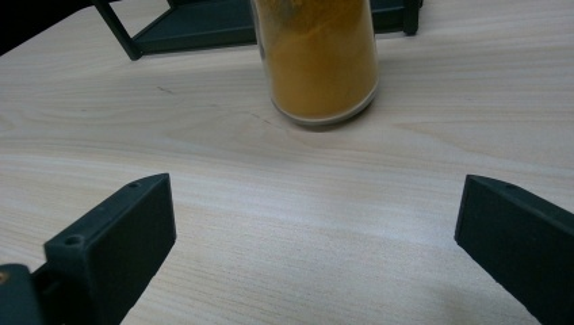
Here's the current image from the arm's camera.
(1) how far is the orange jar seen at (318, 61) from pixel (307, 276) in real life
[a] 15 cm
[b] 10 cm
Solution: a
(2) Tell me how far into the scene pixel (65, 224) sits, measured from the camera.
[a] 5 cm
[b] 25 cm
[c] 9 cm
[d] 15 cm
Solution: b
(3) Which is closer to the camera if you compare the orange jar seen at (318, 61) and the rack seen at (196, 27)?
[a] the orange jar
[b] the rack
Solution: a
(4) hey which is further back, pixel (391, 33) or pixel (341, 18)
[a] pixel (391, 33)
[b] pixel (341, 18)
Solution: a
